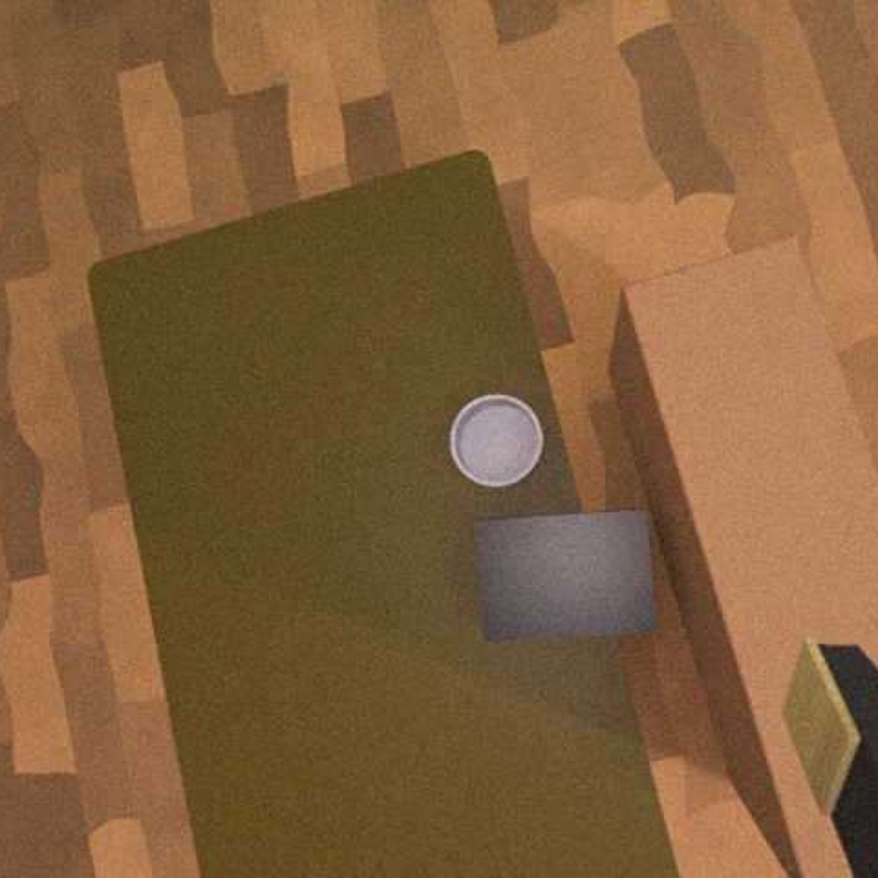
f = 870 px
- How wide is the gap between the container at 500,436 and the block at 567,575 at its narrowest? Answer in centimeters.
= 1.6
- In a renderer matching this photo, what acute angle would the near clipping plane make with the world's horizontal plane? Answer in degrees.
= 11
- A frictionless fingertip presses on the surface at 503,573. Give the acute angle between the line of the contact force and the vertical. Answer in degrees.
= 0
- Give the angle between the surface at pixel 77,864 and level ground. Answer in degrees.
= 0
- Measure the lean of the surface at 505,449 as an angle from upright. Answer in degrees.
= 90
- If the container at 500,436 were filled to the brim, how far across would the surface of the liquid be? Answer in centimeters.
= 4.2
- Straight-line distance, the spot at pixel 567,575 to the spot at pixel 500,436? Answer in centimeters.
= 9.5
